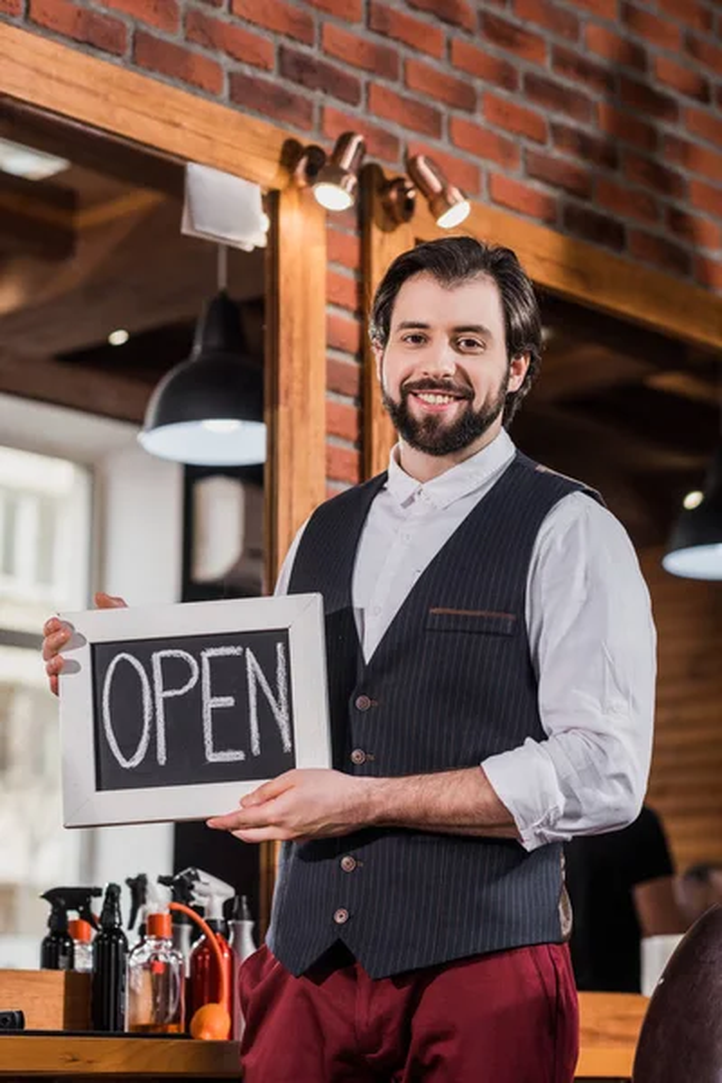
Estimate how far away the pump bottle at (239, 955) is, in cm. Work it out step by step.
Edges: (235, 896), (241, 1039)
Actual size ≈ 23.2 cm
Size in the image = √((241 − 235)² + (1039 − 896)²) = 143 px
Focal length ≈ 1730 px
Depth = focal length × actual size ÷ size in the image = 1730 × 23.2 ÷ 143 = 280.7 cm
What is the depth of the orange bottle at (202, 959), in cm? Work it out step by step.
Edges: (197, 870), (194, 1014)
Actual size ≈ 22.8 cm
Size in the image = √((197 − 194)² + (1014 − 870)²) = 144 px
Depth = focal length × actual size ÷ size in the image = 1730 × 22.8 ÷ 144 = 273.9 cm
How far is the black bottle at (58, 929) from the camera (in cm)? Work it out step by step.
Edges: (57, 889), (56, 970)
Actual size ≈ 13.0 cm
Size in the image = √((57 − 56)² + (970 − 889)²) = 81 px
Depth = focal length × actual size ÷ size in the image = 1730 × 13.0 ÷ 81 = 277.7 cm
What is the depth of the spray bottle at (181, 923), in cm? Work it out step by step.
Edges: (163, 875), (188, 978)
Actual size ≈ 17.5 cm
Size in the image = √((188 − 163)² + (978 − 875)²) = 106 px
Depth = focal length × actual size ÷ size in the image = 1730 × 17.5 ÷ 106 = 285.6 cm
